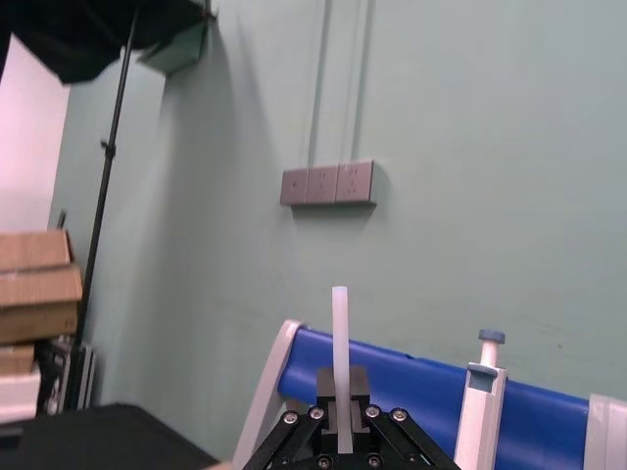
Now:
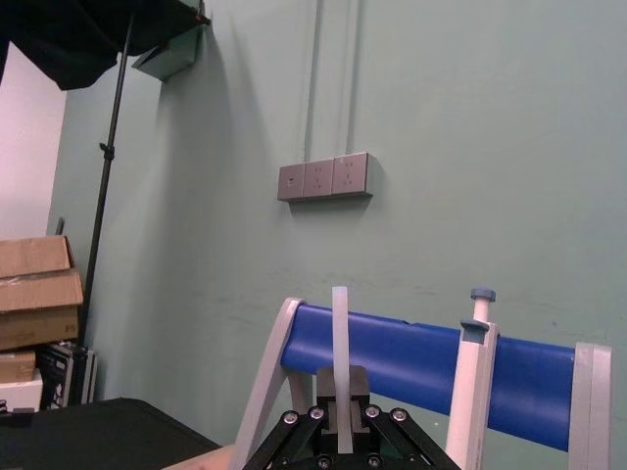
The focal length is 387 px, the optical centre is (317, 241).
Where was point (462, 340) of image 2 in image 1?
[469, 386]
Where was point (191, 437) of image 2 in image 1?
[189, 450]
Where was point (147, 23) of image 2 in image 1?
[151, 19]
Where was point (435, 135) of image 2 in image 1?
[442, 145]
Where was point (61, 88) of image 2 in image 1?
[63, 82]
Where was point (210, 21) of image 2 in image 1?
[215, 18]
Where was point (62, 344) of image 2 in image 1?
[60, 339]
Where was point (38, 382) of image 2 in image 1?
[36, 377]
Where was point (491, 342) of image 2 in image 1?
[499, 389]
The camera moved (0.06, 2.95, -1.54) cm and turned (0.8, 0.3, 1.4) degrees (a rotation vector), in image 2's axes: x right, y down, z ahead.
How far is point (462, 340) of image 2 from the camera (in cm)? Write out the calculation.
In image 1: (469, 386)
Lens distortion: small
Corrected for the turn = (469, 386) rotated by (-0.8, -0.3, -1.4) degrees = (471, 388)
Parallax in y = 388 − 340 = 48 px
Pixels from centre = 388 − 241 = 147 px
Depth = (focal length × move down − pixels from centre × move ahead) / parallax = (387 × 2.95 − 147 × (-1.54)) / 48 = (1141.65 − (-226.38)) / 48 = 1368.03 / 48 = 28.5 cm
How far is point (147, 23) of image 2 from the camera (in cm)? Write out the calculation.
In image 1: (151, 19)
Lens distortion: small
Corrected for the turn = (151, 19) rotated by (-0.8, -0.3, -1.4) degrees = (145, 30)
Parallax in y = 30 − 23 = 7 px, too small to triangulate
Depth ≈ 121.6 cm
